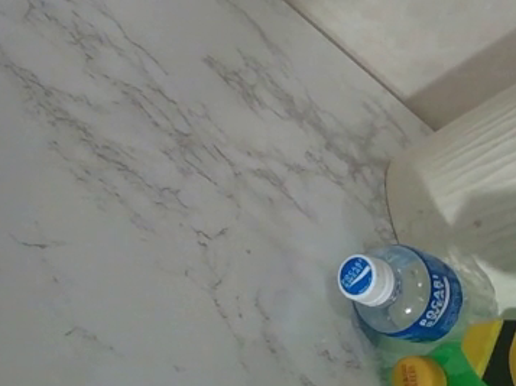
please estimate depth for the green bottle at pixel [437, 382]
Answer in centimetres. 35.9 cm.
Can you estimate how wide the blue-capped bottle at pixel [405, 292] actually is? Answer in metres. 0.062 m.
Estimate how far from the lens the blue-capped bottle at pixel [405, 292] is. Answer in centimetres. 37.2 cm.
